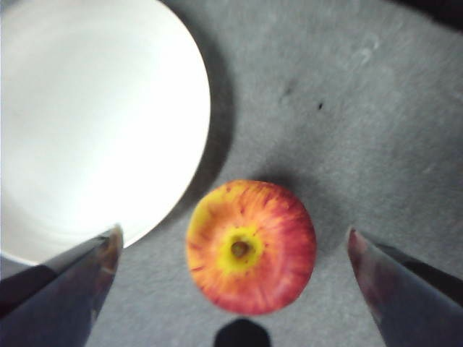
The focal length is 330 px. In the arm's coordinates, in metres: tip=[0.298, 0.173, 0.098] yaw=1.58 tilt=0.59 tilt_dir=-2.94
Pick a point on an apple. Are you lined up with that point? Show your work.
Apple: at (251, 247)
Where the gripper would land: (243, 236)
Offset right in the image ≈ 0.004 m
Offset up in the image ≈ -0.005 m
Image right, in the arm's axes = (cos(yaw), sin(yaw)) = (cos(1.58), sin(1.58)) = (-0.009, 1.000)
Image up, in the arm's axes = (-sin(yaw), cos(yaw)) = (-1.000, -0.009)
Move = offset right × image right + offset up × image up = 0.004 × (-0.009, 1.000) + (-0.005) × (-1.000, -0.009) = (0.005, 0.004) m
Goal = tip + move = (0.298, 0.173) + (0.005, 0.004) = (0.303, 0.177) m
Distance to move = √(0.005² + 0.004²) = 0.006 m
Lined up (within 0.02 m)? 0.006 < 0.02, so yes
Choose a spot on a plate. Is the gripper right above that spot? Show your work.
Plate: at (90, 122)
Where the gripper would land: (243, 236)
Offset right in the image ≈ -0.122 m
Offset up in the image ≈ 0.085 m
Image right, in the arm's axes = (cos(yaw), sin(yaw)) = (cos(1.58), sin(1.58)) = (-0.009, 1.000)
Image up, in the arm's axes = (-sin(yaw), cos(yaw)) = (-1.000, -0.009)
Move = offset right × image right + offset up × image up = -0.122 × (-0.009, 1.000) + 0.085 × (-1.000, -0.009) = (-0.084, -0.123) m
Goal = tip + move = (0.298, 0.173) + (-0.084, -0.123) = (0.214, 0.050) m
Distance to move = √((-0.084)² + (-0.123)²) = 0.149 m
Lined up (within 0.02 m)? 0.149 ≥ 0.02, so no
